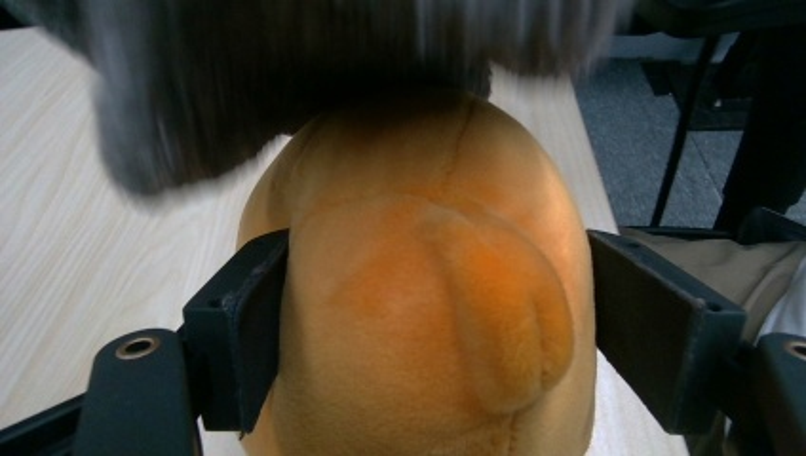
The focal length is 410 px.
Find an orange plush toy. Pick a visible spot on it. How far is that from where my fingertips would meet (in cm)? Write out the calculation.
Where the fingertips would meet: at (439, 235), depth ≈ 11.2 cm
Orange plush toy: at (438, 346), depth ≈ 6.3 cm
Forward = object depth - fingertip depth = 6.3 - 11.2 = -4.9 cm
Right of the fingertips ≈ -0.4 cm
Down from the fingertips ≈ 1.6 cm
Distance = √(forward² + right² + down²) = √((-4.9)² + (-0.4)² + 1.6²) = 5.2 cm
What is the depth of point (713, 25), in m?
0.239
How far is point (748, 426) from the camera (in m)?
0.061
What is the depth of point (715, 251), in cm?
30.9
